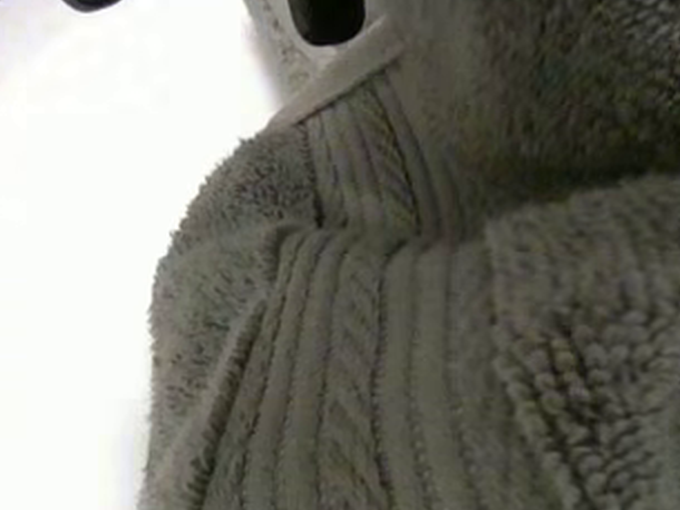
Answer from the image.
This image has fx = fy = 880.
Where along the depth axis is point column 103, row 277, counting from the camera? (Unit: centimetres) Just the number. 32.5
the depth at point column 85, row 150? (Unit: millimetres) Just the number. 403
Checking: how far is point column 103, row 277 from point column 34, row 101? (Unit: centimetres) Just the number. 19.2
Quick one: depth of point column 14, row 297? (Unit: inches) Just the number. 13.7
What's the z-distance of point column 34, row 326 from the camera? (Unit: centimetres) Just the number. 32.7
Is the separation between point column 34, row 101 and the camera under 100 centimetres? Yes
